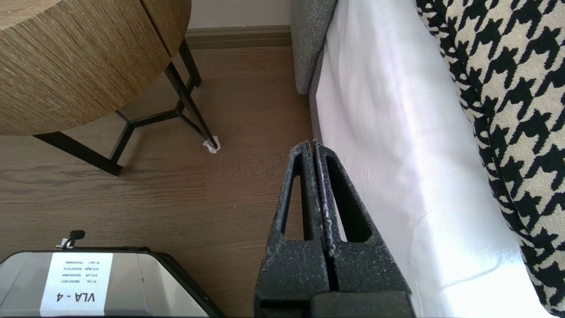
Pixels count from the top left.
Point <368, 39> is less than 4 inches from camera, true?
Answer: No
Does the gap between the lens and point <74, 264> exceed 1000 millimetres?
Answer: No
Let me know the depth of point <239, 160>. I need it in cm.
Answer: Around 77.4 centimetres
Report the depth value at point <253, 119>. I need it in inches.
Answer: Around 31.9 inches
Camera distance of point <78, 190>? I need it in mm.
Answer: Around 753 millimetres
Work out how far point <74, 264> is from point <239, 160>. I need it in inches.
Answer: Around 16.5 inches
